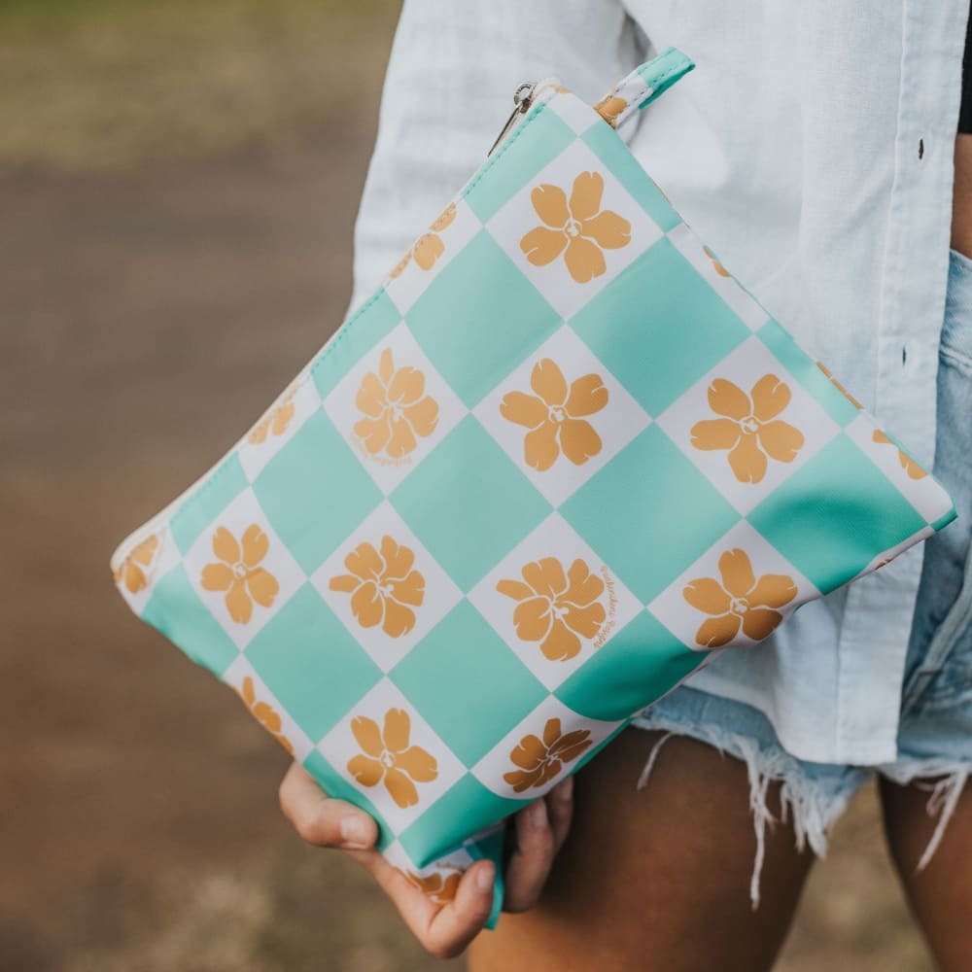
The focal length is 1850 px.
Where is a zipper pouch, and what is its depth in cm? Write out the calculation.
Position in the image: (520, 497)
Edges: (268, 728), (745, 293)
Apparent size = √((745 − 268)² + (728 − 293)²) = 646 px
Physical size ≈ 24.1 cm
Depth = focal length × physical size ÷ apparent size = 1850 × 24.1 ÷ 646 = 69.0 cm
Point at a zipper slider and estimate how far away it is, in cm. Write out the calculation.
Position in the image: (520, 109)
Edges: (488, 157), (534, 81)
Apparent size = √((534 − 488)² + (157 − 81)²) = 89 px
Physical size ≈ 3.4 cm
Depth = focal length × physical size ÷ apparent size = 1850 × 3.4 ÷ 89 = 70.7 cm
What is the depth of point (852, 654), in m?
0.719
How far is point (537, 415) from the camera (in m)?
0.682
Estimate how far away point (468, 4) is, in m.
0.725
